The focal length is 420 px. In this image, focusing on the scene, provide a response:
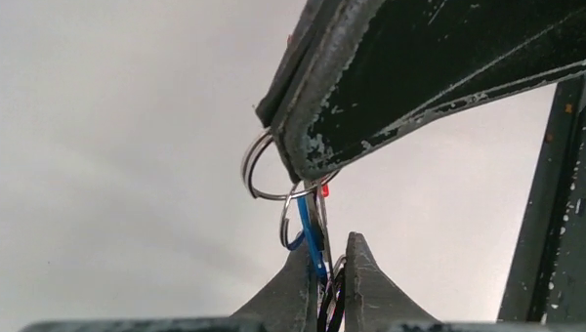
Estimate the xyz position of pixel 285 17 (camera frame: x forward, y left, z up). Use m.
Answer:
(0.514, 0.007, 0.176)

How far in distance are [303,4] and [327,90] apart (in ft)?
1.604

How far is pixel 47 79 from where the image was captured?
1.726ft

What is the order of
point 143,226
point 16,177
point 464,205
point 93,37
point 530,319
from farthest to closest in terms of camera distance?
point 93,37, point 16,177, point 143,226, point 464,205, point 530,319

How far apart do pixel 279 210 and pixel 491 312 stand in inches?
8.48

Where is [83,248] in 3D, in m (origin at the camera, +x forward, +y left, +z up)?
(0.429, 0.203, -0.082)

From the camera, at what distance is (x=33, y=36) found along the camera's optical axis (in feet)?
1.831

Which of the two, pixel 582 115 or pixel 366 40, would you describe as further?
pixel 582 115

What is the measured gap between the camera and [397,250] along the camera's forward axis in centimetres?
37.8

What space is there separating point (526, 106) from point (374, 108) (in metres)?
0.420

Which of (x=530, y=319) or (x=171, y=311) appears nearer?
(x=530, y=319)

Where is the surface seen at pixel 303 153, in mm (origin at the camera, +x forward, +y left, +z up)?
(70, -2, 2)

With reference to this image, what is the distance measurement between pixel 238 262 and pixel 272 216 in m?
0.053

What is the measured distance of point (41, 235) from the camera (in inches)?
17.37

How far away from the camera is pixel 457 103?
79 millimetres

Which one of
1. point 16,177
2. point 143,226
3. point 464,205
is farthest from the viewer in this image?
point 16,177

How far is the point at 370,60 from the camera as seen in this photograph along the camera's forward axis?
6.5 centimetres

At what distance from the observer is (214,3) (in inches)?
21.22

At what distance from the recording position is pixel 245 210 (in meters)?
0.418

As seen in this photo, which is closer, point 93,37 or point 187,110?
point 187,110

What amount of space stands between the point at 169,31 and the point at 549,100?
439mm

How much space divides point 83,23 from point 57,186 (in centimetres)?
21.7

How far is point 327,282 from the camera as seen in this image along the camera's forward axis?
0.324 feet
